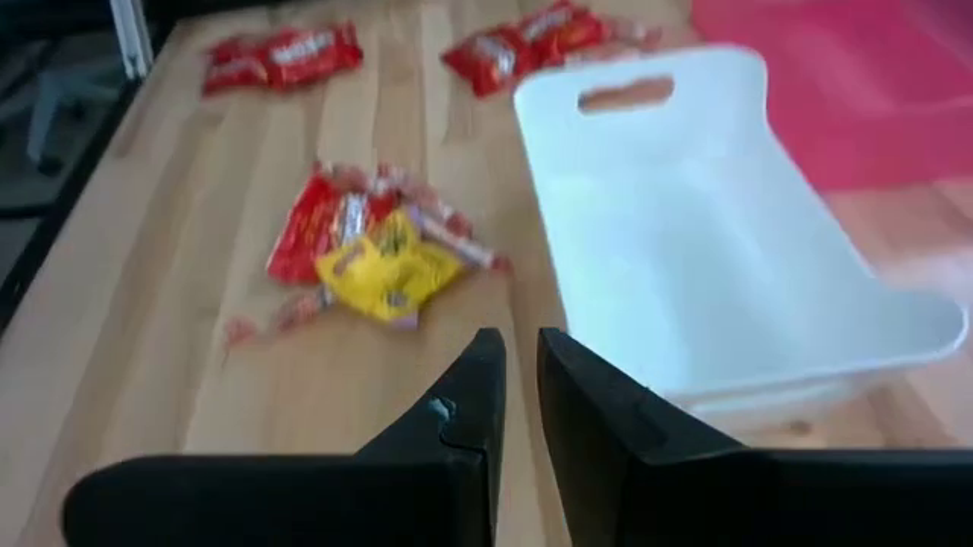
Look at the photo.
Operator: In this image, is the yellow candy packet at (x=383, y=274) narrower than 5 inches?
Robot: yes
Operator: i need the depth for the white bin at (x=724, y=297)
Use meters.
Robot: 0.268 meters
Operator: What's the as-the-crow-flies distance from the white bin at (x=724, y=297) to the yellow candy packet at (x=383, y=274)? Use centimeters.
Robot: 18.7 centimeters
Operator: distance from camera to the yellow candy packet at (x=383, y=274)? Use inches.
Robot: 10.8 inches
